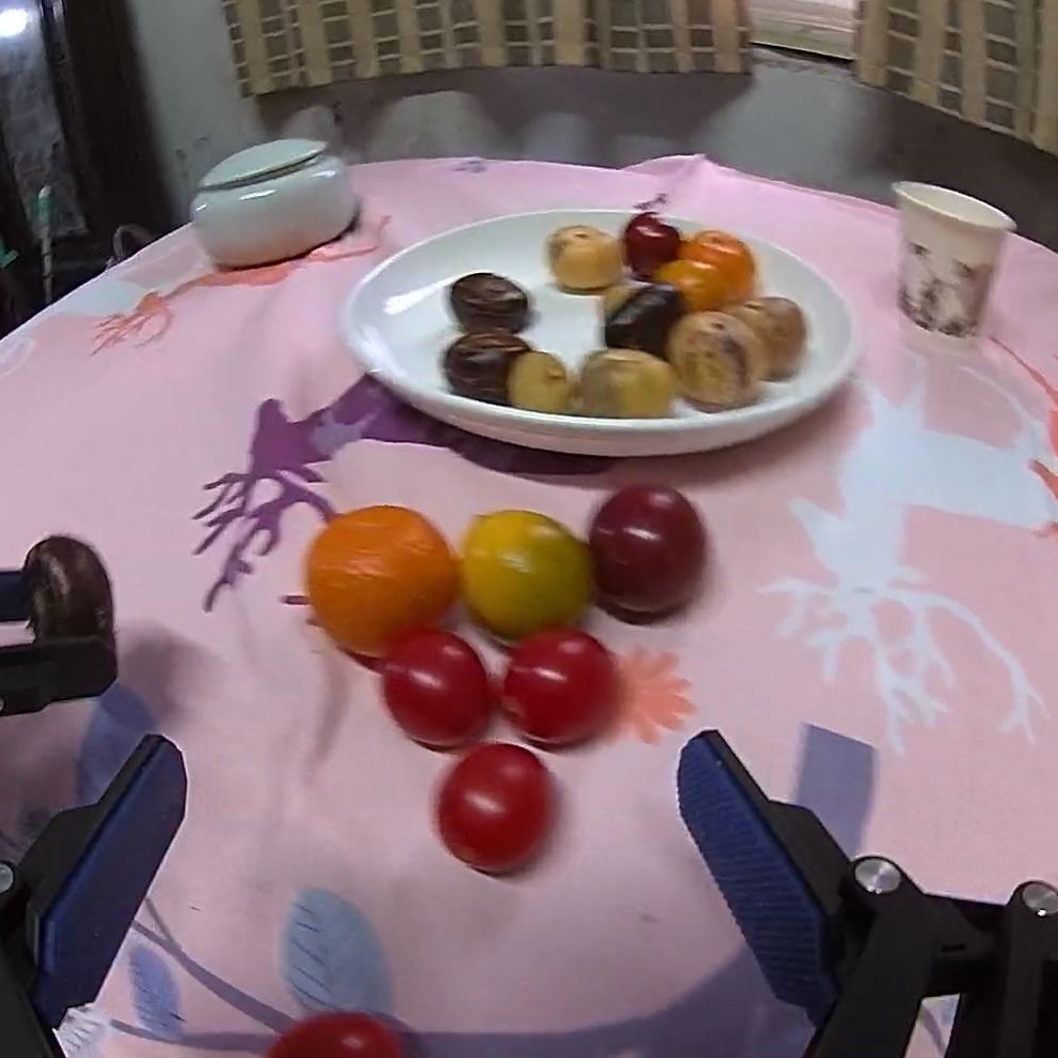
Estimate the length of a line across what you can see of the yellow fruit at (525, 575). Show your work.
Real size ≈ 3.8 cm
Edges: (459, 579), (592, 571)
Size in the image = sqrt((592 - 459)^2 + (579 - 571)^2) = 133 px
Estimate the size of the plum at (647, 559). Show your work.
Real size ≈ 4.1 cm
Edges: (647, 485), (647, 620)
Size in the image = 620 - 485 = 135 px
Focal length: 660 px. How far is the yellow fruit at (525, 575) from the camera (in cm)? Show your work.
Depth = focal length * real size / size in the image = 660 * 3.8 / 133 = 18.9 cm
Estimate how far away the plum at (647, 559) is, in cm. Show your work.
Depth = focal length * real size / size in the image = 660 * 4.1 / 135 = 20.0 cm
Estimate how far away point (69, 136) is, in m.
1.08
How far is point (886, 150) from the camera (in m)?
0.65
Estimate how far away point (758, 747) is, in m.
0.16
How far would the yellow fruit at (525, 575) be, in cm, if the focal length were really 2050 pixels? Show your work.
Depth = focal length * real size / size in the image = 2050 * 3.8 / 133 = 58.6 cm
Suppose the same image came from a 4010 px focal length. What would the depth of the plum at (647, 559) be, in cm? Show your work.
Depth = focal length * real size / size in the image = 4010 * 4.1 / 135 = 121.8 cm
